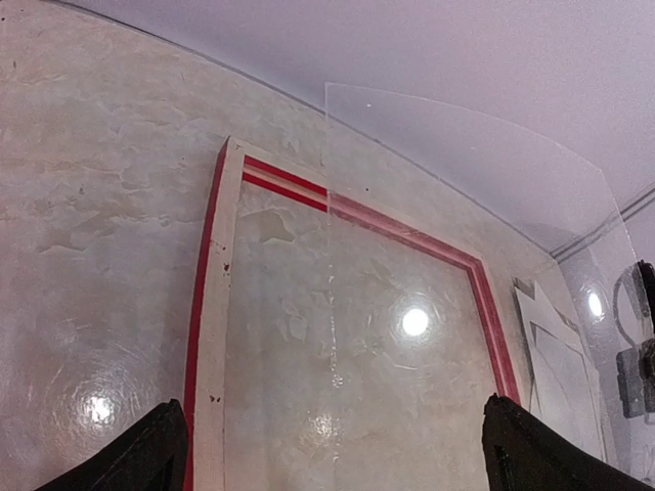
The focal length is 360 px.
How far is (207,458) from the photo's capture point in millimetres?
138

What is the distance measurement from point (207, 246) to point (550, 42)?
1.595 ft

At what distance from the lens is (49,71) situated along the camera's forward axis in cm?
20.3

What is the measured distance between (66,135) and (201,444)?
210 millimetres

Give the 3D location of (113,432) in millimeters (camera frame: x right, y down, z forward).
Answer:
(-101, 87, 133)

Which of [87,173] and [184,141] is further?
[184,141]

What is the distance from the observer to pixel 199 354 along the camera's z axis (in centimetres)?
16.4

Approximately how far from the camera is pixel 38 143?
17.5 centimetres

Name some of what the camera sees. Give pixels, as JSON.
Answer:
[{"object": "clear pane", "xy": [461, 205]}]

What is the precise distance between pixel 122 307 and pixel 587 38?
1.972ft

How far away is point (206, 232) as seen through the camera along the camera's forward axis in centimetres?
21.8

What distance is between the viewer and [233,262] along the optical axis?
22.9 cm

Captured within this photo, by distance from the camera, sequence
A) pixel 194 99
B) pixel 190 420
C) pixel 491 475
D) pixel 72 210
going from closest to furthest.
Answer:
1. pixel 491 475
2. pixel 190 420
3. pixel 72 210
4. pixel 194 99

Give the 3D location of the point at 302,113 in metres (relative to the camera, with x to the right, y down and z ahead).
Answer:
(-0.029, -0.147, 0.381)

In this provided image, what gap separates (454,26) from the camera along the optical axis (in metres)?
0.36

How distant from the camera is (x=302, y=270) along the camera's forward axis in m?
0.26

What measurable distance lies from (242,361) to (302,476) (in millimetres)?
76
